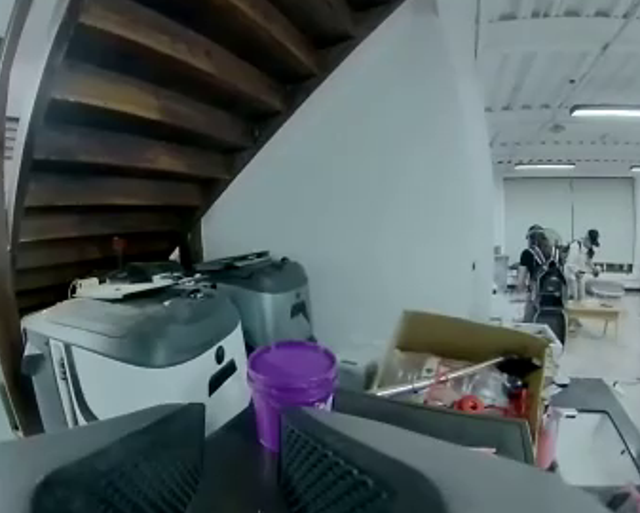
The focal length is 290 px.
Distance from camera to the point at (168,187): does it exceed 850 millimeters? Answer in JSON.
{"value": true}
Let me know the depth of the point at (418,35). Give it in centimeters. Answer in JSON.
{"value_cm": 127.1}
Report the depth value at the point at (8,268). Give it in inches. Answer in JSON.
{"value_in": 34.4}
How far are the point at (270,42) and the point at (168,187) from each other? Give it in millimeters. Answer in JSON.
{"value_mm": 1007}
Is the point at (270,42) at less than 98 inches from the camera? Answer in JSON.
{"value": true}
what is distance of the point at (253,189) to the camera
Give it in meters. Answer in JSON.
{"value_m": 1.732}
